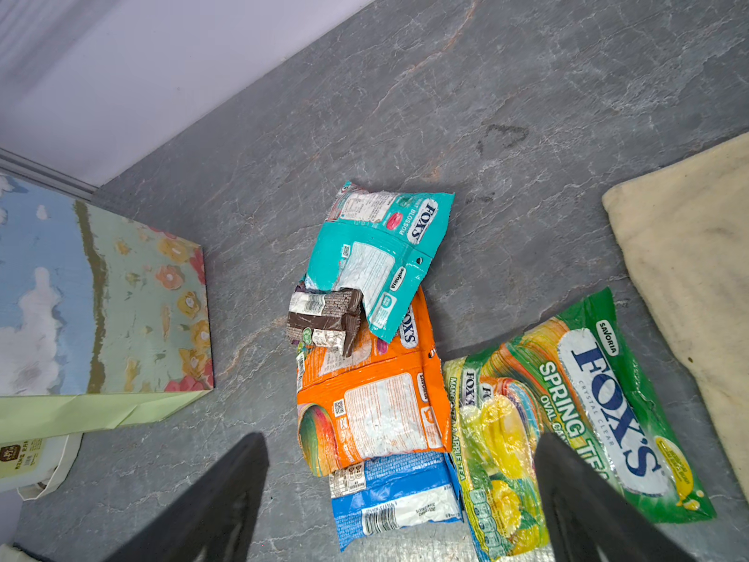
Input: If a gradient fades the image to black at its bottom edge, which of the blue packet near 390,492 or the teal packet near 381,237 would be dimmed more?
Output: the blue packet
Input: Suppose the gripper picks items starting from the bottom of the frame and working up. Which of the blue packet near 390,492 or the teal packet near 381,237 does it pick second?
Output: the teal packet
